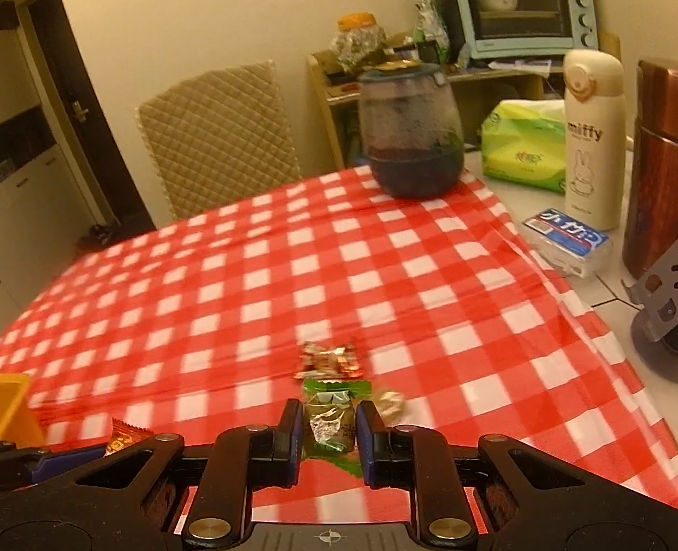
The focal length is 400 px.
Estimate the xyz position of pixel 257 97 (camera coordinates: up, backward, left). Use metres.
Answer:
(0.515, -1.081, 0.230)

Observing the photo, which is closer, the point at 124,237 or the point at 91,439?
the point at 91,439

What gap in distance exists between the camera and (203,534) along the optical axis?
0.168ft

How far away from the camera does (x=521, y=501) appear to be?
5.9 centimetres

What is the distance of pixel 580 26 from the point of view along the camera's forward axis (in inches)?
35.23

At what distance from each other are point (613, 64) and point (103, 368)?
59.6cm

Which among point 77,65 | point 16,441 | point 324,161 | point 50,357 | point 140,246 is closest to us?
point 16,441

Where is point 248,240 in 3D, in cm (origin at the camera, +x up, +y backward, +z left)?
(4.5, -51.3, 11.4)

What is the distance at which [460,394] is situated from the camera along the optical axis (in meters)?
0.266

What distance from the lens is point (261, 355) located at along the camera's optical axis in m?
0.342

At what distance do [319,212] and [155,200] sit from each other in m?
1.144

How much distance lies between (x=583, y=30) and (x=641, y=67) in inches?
39.45

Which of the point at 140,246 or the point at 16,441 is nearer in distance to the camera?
the point at 16,441

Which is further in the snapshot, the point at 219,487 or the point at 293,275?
the point at 293,275

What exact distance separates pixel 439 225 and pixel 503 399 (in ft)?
0.773

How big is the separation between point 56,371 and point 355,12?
1.284 meters

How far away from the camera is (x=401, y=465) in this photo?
0.091 m

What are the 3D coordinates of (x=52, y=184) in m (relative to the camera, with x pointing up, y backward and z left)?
(0.719, -2.412, 2.082)

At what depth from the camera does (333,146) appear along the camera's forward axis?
1027 mm

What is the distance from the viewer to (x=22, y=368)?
1.392ft

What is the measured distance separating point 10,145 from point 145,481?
10.520 feet

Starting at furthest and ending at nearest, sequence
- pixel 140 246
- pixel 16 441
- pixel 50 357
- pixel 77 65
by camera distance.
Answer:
pixel 77 65 > pixel 140 246 > pixel 50 357 > pixel 16 441

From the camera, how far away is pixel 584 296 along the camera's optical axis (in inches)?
12.22
